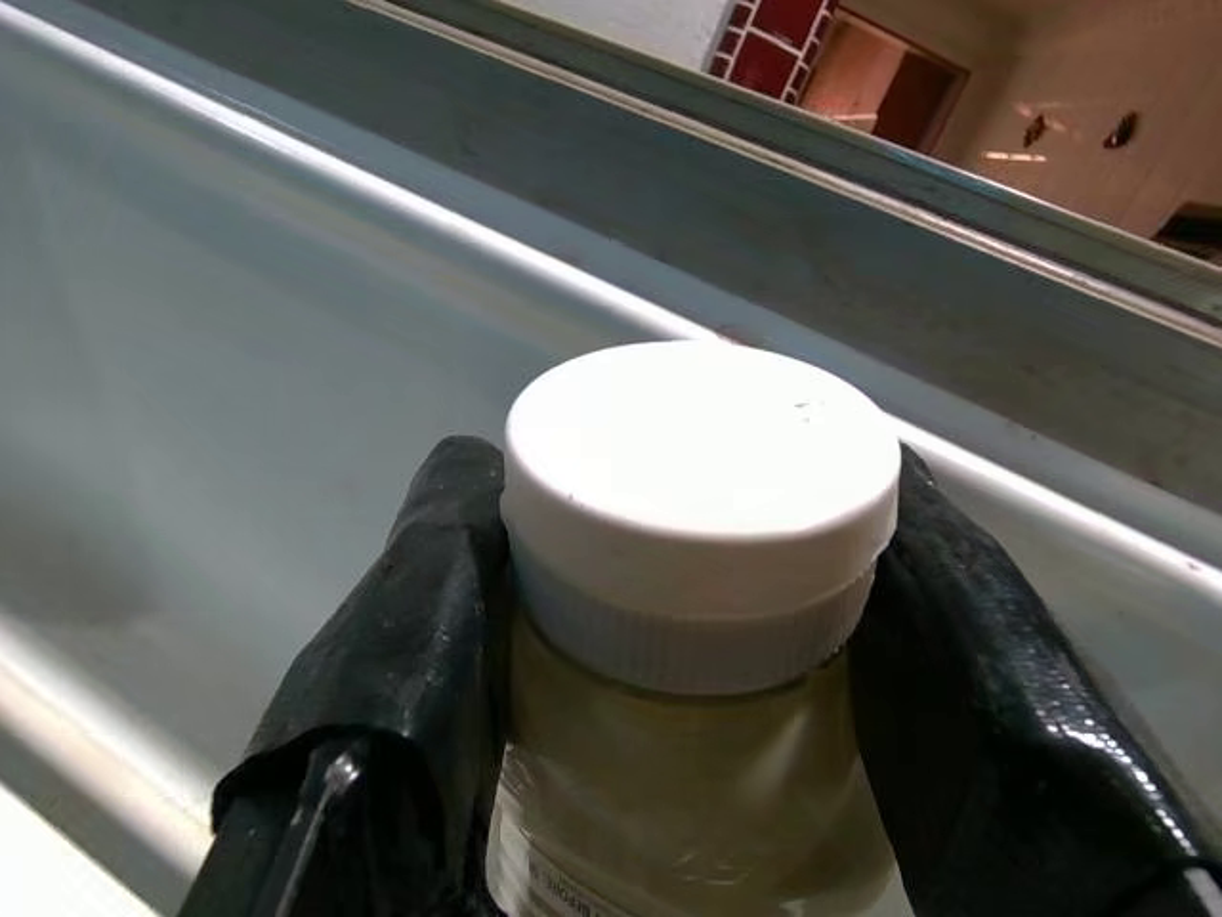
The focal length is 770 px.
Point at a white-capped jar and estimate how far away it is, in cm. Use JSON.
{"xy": [697, 505], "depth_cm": 6.3}
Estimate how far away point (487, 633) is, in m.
0.069
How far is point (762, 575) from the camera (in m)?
0.061
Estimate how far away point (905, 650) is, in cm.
6.8
